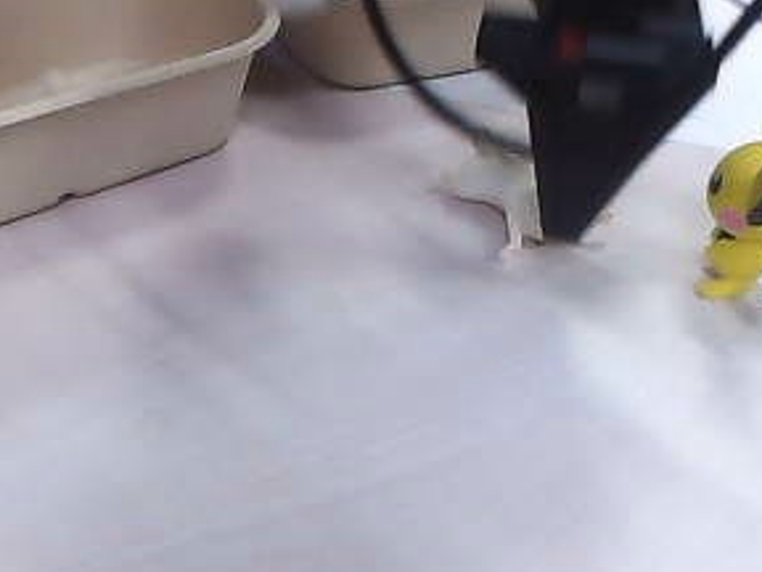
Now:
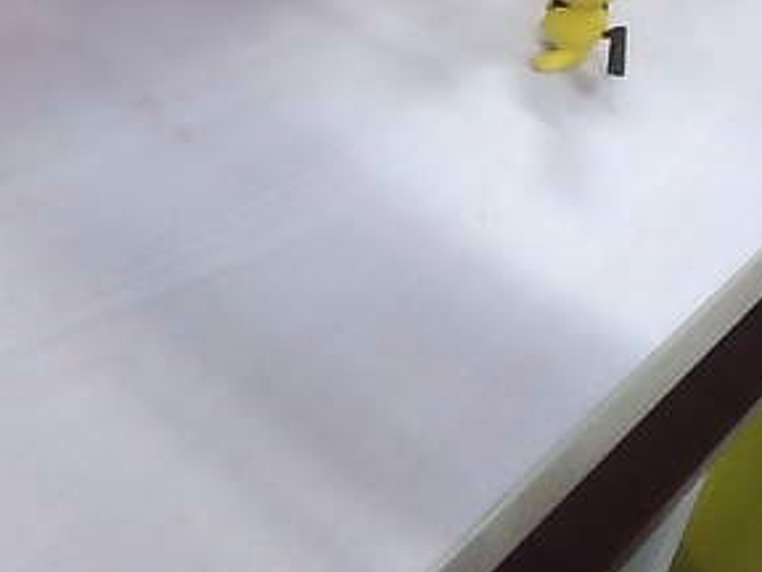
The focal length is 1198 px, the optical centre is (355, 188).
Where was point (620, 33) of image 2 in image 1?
out of view
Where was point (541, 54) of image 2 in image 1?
[705, 280]
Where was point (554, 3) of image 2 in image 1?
[720, 235]
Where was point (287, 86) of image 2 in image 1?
[463, 296]
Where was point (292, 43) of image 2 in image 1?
[467, 254]
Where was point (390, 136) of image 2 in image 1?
[561, 352]
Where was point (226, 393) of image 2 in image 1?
out of view
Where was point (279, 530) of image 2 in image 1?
out of view
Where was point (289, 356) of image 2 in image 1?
[470, 565]
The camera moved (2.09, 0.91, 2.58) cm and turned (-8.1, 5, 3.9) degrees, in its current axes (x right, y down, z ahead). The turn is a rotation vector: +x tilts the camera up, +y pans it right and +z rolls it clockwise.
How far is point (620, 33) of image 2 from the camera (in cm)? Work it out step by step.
In image 1: out of view, so can't triangulate
Depth by eye ~ 34.9 cm
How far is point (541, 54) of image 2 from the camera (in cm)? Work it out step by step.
In image 1: (705, 280)
Lens distortion: small
Corrected for the turn = (705, 280) rotated by (8.1, -5, -3.9) degrees = (594, 90)
Parallax in x = 594 - 541 = 53 px
Pixels from centre = 594 - 355 = 239 px
Depth = (focal length * move right - pixels from centre * move ahead) / parallax = (1198 * 2.09 - 239 * 2.58) / 53 = (2503.82 - 616.62) / 53 = 1887.2 / 53 = 35.6 cm
